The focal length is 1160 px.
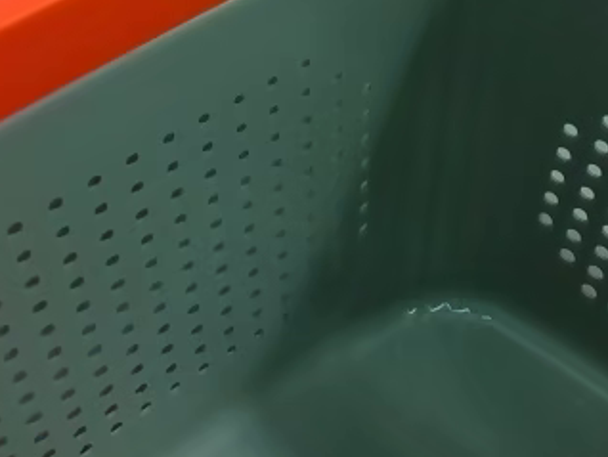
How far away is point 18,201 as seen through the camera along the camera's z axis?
0.251 metres

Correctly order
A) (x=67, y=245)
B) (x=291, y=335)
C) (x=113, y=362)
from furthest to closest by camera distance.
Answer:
(x=291, y=335) > (x=113, y=362) > (x=67, y=245)

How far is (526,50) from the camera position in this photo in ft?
1.036

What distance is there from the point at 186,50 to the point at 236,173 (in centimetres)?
5.0

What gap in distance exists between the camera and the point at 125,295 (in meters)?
0.301

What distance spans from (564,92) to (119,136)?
0.426ft

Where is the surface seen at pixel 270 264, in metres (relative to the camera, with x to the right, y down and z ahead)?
(-0.010, 0.011, 0.341)

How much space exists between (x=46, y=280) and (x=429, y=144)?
0.413 feet

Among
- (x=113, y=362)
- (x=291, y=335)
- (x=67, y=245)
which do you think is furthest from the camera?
(x=291, y=335)

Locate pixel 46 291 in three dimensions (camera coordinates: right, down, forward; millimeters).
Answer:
(-60, 15, 278)

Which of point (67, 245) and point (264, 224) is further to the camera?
point (264, 224)

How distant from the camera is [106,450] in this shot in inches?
13.58

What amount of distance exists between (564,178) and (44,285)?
0.513ft

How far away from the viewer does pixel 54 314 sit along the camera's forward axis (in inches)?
11.23

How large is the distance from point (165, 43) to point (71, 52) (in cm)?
2.4

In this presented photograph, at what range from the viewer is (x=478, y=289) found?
0.400 metres

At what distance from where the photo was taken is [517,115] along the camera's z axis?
33.4 centimetres

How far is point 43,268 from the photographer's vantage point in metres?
0.271

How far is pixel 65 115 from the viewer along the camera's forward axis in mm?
244

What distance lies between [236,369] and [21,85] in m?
0.158

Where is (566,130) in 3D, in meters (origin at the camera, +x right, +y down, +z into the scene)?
(0.075, -0.028, 0.330)

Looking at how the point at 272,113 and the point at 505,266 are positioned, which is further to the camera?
the point at 505,266
